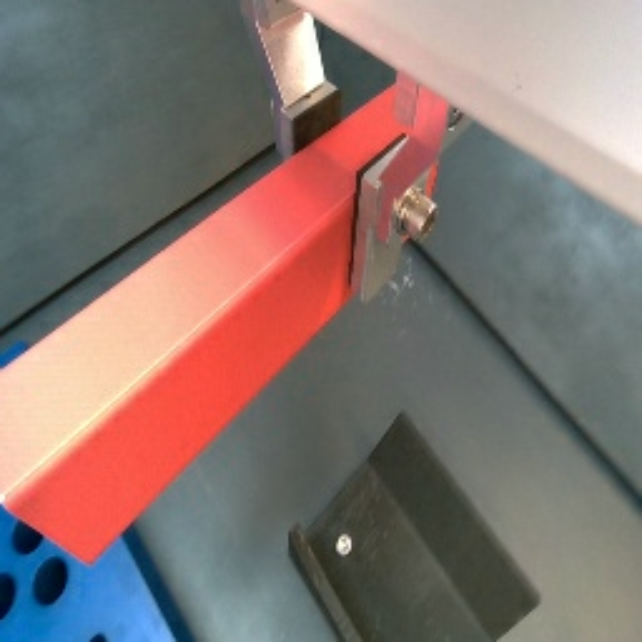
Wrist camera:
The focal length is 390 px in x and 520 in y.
The depth of the point at (445, 412) is 0.323 meters.
The estimated depth of the point at (159, 169) from the camera is 0.363 meters.
In this photo, of the point at (542, 129) and the point at (402, 264), the one closer to the camera is the point at (542, 129).
Depth-wise, of the point at (374, 204) and the point at (332, 56), the nearer is the point at (374, 204).
The distance from the camera to the point at (284, 199) is 0.123 meters.
The Euclidean distance from the point at (374, 204) to the point at (332, 56) measures 0.356 meters.
The point at (542, 129) lies at a distance from the point at (402, 264) of about 0.324 meters.
The actual distance between the point at (284, 199) and the point at (445, 412) is close to 0.247 meters.
